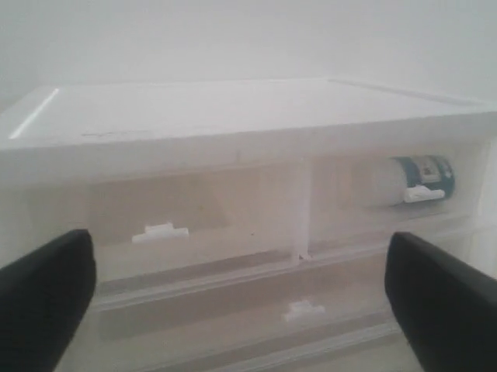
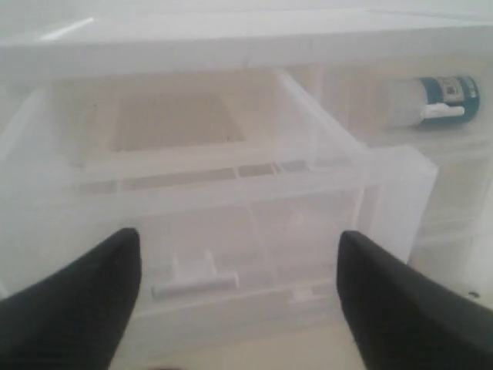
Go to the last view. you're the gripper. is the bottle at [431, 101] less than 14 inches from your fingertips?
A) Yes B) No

A

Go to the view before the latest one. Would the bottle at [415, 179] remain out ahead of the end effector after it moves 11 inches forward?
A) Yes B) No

B

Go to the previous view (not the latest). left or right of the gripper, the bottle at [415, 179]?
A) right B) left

A

